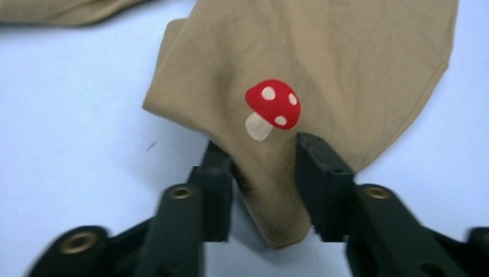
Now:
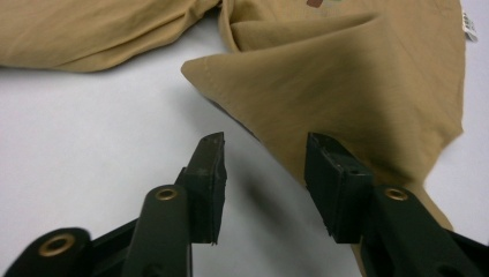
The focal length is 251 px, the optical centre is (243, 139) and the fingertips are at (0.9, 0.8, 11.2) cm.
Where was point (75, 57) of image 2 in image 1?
[63, 8]
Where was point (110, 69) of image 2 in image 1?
[98, 22]
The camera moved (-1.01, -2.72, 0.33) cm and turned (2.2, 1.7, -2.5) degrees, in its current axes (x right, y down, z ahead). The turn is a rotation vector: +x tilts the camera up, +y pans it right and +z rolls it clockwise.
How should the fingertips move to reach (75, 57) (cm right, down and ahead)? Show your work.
In image 1: (63, 8)
Lens distortion: small
Without the rotation = (63, 8) rotated by (-2.2, -1.7, 2.5) degrees = (61, 10)
Shift in y = 10 - 57 = -47 px
Pixels from centre = 10 - 139 = -129 px
Depth = (focal length · move down - pixels from centre · move ahead) / shift = (251 · (-2.72) - (-129) · 0.33) / (-47) = (-682.72 - (-42.57)) / (-47) = -640.15 / (-47) = 13.6 cm
Right of the camera = (x - centre x) · depth / focal length = (75 - 243) · 13.6 / 251 = -9.1 cm
Down from the camera = (y - centre y) · depth / focal length = (57 - 139) · 13.6 / 251 = -4.4 cm
From the fingertips = (right, down, depth) - fingertips = (-9.1, -4.4, 13.6) - (0.9, 0.8, 11.2) = (-10.0, -5.2, 2.4) cm
Would closing now pinch that exact spot? no
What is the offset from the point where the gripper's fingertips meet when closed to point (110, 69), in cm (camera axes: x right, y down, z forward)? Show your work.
In image 1: (98, 22)
Lens distortion: small
Without the rotation = (98, 22) rotated by (-2.2, -1.7, 2.5) degrees = (96, 25)
Shift in y = 25 - 69 = -44 px
Pixels from centre = 25 - 139 = -114 px
Depth = (focal length · move down - pixels from centre · move ahead) / shift = (251 · (-2.72) - (-114) · 0.33) / (-44) = (-682.72 - (-37.62)) / (-44) = -645.1 / (-44) = 14.7 cm
Right of the camera = (x - centre x) · depth / focal length = (110 - 243) · 14.7 / 251 = -7.8 cm
Down from the camera = (y - centre y) · depth / focal length = (69 - 139) · 14.7 / 251 = -4.1 cm
From the fingertips = (right, down, depth) - fingertips = (-7.8, -4.1, 14.7) - (0.9, 0.8, 11.2) = (-8.7, -4.9, 3.5) cm
Would closing now pinch that exact spot? no
